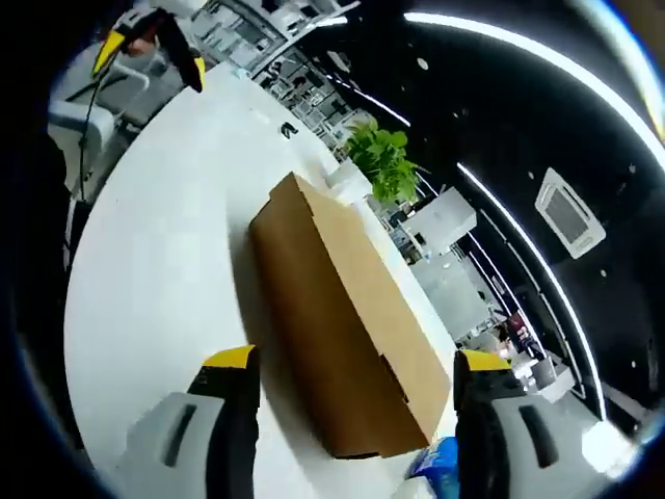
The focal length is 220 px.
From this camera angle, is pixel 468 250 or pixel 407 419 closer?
pixel 407 419

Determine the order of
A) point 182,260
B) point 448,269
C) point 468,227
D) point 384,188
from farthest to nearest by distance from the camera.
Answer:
point 468,227 > point 448,269 > point 384,188 > point 182,260

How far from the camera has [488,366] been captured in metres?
0.076

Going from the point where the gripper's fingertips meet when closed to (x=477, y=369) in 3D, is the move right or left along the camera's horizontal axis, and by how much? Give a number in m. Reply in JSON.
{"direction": "right", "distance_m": 0.046}

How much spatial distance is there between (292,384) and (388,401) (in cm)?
9.4

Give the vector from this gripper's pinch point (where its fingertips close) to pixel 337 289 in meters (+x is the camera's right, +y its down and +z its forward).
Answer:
(-0.021, -0.027, 0.047)

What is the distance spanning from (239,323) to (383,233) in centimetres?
100.5

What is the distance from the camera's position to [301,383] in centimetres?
17.9

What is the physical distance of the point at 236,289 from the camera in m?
0.196

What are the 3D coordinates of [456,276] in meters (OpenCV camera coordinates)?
(0.603, 0.125, 1.121)

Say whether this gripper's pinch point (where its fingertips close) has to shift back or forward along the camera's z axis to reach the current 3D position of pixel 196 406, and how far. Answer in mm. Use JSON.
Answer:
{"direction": "back", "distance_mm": 78}

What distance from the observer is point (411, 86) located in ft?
9.852

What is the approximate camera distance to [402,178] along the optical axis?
0.741 meters

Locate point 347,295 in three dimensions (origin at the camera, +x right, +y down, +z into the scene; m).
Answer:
(-0.001, 0.033, 0.168)

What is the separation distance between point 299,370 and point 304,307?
63 mm

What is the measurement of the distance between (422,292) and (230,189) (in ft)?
3.097

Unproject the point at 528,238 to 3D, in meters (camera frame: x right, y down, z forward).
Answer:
(3.142, -0.263, 2.886)

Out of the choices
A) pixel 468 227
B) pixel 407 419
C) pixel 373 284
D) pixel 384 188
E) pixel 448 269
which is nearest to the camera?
pixel 407 419

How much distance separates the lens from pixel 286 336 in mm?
200

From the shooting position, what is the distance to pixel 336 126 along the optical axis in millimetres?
4831

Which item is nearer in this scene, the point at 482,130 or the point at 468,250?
the point at 482,130

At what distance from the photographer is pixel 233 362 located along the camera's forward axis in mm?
86

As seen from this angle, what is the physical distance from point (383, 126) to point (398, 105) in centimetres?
72.2

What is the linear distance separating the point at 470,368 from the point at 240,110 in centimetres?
78.8

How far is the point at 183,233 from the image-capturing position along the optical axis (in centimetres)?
17.2

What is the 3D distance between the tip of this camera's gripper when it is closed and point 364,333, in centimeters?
2.5

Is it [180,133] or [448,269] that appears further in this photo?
[448,269]
